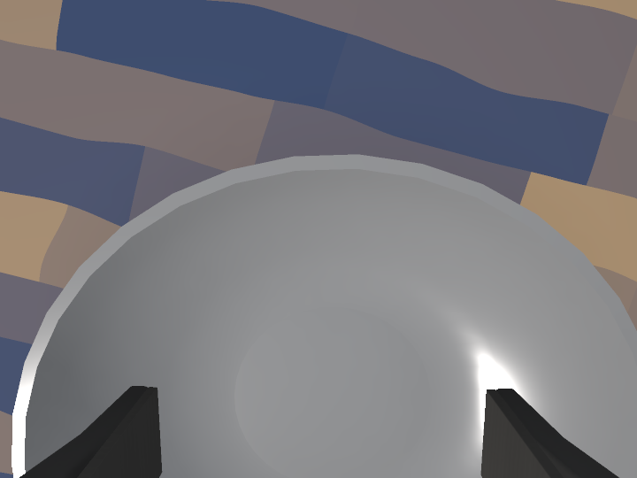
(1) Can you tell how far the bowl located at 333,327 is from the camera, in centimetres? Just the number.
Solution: 14.3
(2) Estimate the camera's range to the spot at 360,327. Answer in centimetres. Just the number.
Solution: 14.3
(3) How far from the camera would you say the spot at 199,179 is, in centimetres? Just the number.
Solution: 13.9
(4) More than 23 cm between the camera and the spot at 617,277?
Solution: No
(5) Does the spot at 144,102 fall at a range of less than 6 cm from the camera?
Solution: No
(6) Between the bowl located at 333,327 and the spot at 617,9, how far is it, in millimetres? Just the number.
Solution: 122
